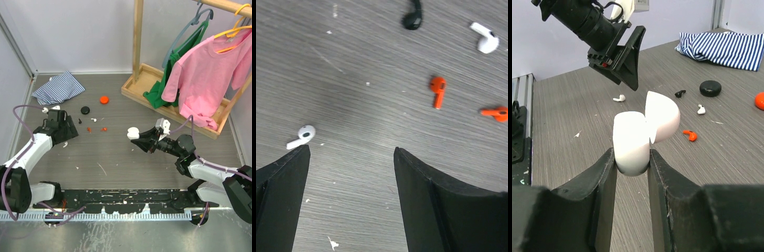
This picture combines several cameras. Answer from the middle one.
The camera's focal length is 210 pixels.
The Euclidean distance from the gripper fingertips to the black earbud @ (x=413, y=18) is 12.4 centimeters.
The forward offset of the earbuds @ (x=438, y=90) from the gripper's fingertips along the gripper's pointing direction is 6.7 centimeters.
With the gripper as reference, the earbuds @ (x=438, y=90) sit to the right.
